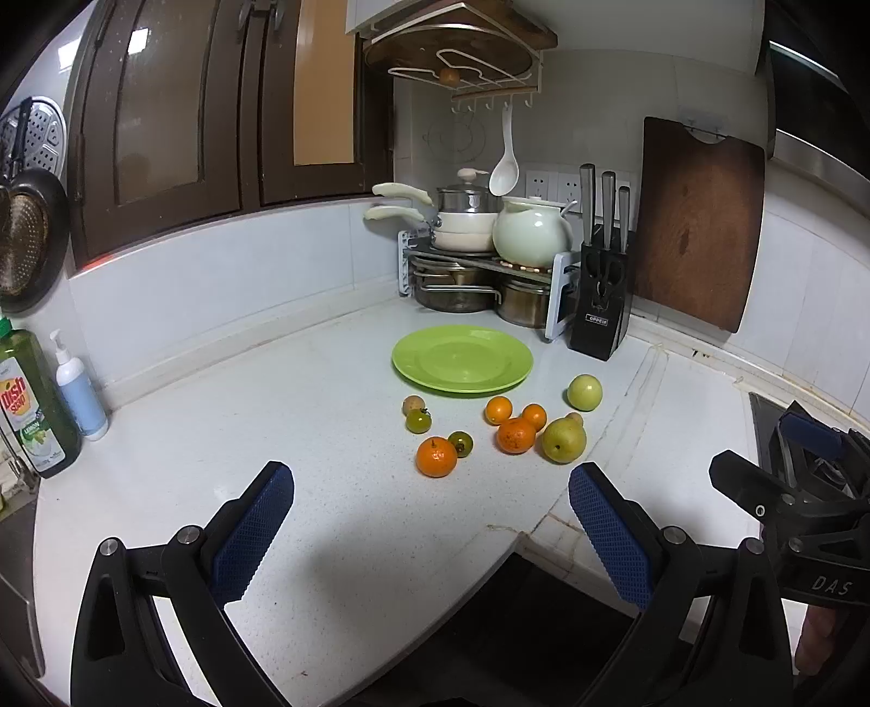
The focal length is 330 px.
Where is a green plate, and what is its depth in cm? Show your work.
Position in the image: (451, 359)
Endpoints: (392, 359), (532, 359)
Apparent size = 532 - 392 = 140 px
Physical size ≈ 22.0 cm
Depth = focal length * physical size / apparent size = 330 * 22.0 / 140 = 51.9 cm
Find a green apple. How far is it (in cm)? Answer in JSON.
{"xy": [584, 391], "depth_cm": 40.7}
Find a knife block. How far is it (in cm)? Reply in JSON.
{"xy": [602, 315], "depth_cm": 52.6}
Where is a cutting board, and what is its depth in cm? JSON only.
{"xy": [690, 264], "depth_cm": 48.4}
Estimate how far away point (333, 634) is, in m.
0.18
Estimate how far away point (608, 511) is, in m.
0.08
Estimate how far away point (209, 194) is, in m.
0.47
